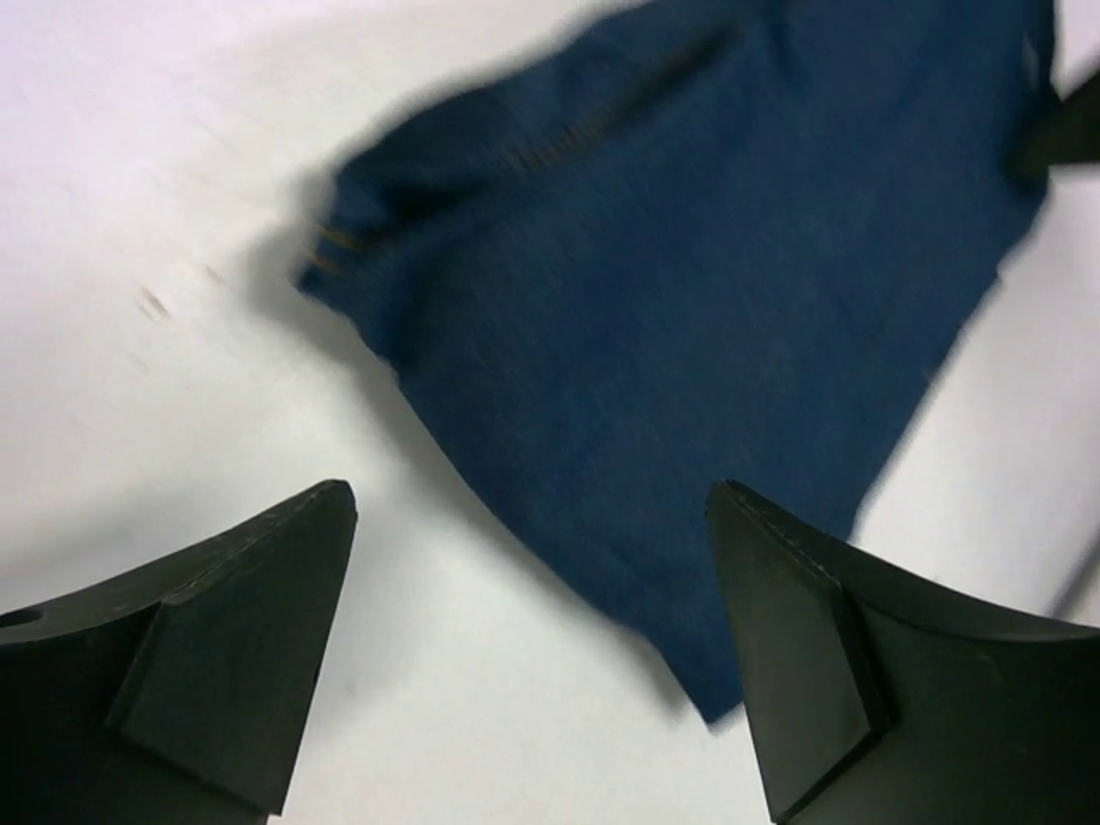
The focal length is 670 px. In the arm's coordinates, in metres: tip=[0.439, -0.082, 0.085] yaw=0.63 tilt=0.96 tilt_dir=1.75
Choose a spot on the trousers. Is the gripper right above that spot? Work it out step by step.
Trousers: at (722, 293)
Spot straight below the gripper: (409, 459)
Error right in the picture ≈ 0.118 m
Error up in the picture ≈ 0.059 m
Picture right, in the arm's axes = (cos(yaw), sin(yaw)) = (cos(0.63), sin(0.63)) = (0.808, 0.589)
Picture up, in the arm's axes = (-sin(yaw), cos(yaw)) = (-0.589, 0.808)
Move = error right * picture right + error up * picture up = 0.118 * (0.808, 0.589) + 0.059 * (-0.589, 0.808) = (0.061, 0.117) m
New position = tip + move = (0.439, -0.082) + (0.061, 0.117) = (0.500, 0.035) m
Length of the move = sqrt(0.061^2 + 0.117^2) = 0.132 m
Lined up (within 0.02 m)? 0.132 >= 0.02, so no
